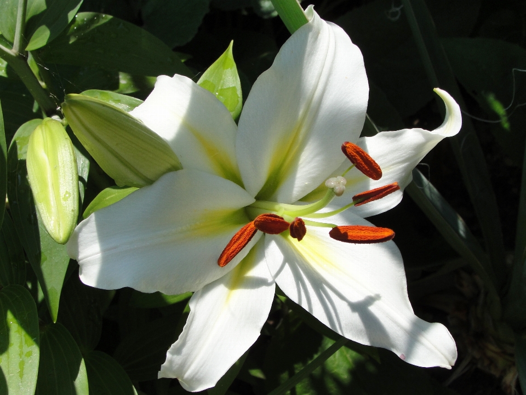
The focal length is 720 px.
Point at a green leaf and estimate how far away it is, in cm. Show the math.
Position in the image: (32, 224)
Endpoints: (17, 131), (55, 320)
Apparent size = sqrt((55 - 17)**2 + (320 - 131)**2) = 193 px
Physical size ~ 10.7 cm
Distance = focal length * physical size / apparent size = 720 * 10.7 / 193 = 39.9 cm
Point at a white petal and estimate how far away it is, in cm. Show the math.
Position in the image: (302, 113)
Endpoints: (264, 198), (339, 29)
Apparent size = sqrt((339 - 264)**2 + (198 - 29)**2) = 185 px
Physical size ~ 9.8 cm
Distance = focal length * physical size / apparent size = 720 * 9.8 / 185 = 38.1 cm
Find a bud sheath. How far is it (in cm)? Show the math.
Position in the image: (54, 178)
Endpoints: (46, 118), (62, 244)
Apparent size = sqrt((62 - 46)**2 + (244 - 118)**2) = 127 px
Physical size ~ 6.6 cm
Distance = focal length * physical size / apparent size = 720 * 6.6 / 127 = 37.4 cm
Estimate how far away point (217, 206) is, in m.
0.382
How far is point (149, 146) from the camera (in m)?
0.358
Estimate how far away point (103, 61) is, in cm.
44.1
